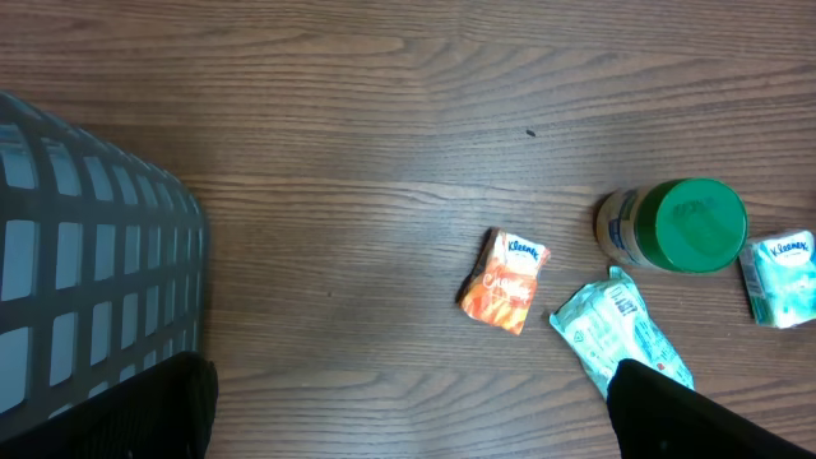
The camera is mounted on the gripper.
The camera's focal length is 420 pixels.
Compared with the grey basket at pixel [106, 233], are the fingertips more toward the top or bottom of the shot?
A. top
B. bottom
B. bottom
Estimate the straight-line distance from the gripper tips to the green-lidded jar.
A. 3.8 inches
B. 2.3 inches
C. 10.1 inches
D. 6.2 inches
C. 10.1 inches
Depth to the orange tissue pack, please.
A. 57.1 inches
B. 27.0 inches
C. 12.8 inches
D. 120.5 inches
C. 12.8 inches
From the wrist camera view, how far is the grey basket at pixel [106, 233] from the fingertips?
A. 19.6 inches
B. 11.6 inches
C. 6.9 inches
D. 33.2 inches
C. 6.9 inches
